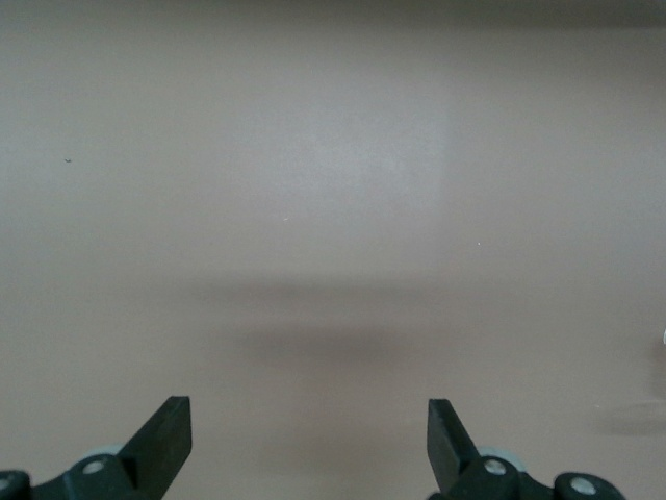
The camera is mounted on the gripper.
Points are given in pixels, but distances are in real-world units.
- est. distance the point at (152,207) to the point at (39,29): 282 mm.
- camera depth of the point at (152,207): 574 mm.
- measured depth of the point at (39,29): 549 mm.
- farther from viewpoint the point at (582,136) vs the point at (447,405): The point at (582,136).
